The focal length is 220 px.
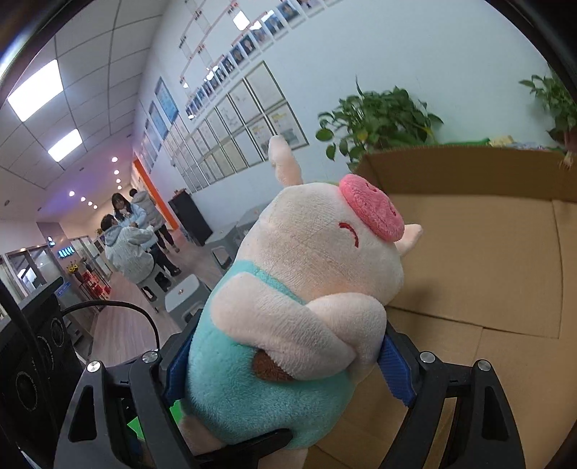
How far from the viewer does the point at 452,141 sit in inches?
28.35

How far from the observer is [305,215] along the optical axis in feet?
0.290

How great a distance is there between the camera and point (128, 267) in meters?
2.213

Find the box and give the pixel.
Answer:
(469,259)

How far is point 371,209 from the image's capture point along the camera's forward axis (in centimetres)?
9.6

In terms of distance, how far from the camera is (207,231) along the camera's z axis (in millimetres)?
3684

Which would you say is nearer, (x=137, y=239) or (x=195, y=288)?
(x=195, y=288)

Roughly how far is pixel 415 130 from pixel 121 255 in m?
2.990

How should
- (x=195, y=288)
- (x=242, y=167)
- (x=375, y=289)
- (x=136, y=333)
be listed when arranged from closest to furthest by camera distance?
(x=375, y=289), (x=195, y=288), (x=242, y=167), (x=136, y=333)

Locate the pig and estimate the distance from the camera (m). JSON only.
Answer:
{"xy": [307, 274], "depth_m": 0.086}

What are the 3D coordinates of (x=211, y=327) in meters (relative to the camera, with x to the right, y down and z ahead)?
(-0.030, 0.030, 0.077)

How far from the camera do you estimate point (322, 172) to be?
1371mm

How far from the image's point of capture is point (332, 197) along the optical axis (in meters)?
0.095

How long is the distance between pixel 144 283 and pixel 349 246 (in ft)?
10.270

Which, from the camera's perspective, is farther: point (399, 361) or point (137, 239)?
point (137, 239)

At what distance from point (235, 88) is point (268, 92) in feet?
1.166

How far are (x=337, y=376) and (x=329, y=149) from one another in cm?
86.9

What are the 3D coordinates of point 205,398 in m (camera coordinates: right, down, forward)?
(-0.032, 0.056, 0.066)

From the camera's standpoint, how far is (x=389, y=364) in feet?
0.255
